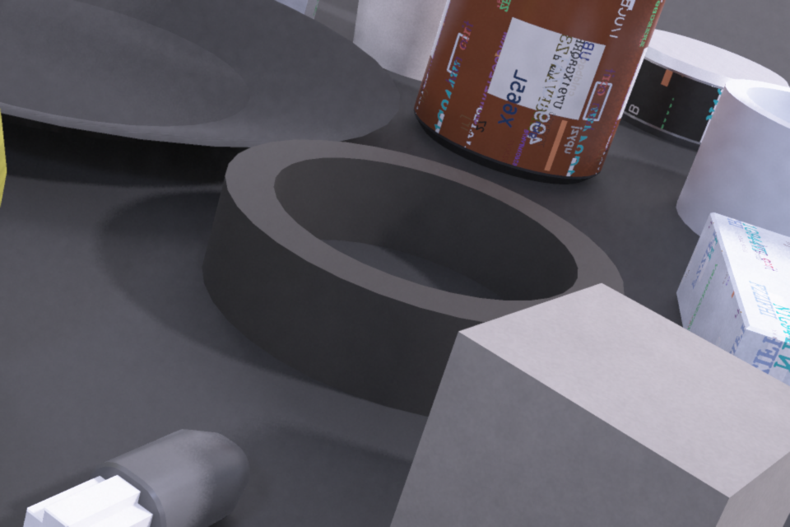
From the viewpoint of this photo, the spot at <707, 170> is 435 millimeters away.
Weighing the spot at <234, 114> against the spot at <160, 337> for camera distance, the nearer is the spot at <160, 337>.
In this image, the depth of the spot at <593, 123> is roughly 430 millimeters.
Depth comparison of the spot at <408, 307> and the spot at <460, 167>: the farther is the spot at <460, 167>.
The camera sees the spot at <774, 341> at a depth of 283 millimeters.
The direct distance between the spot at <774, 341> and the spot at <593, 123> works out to 162 millimeters.
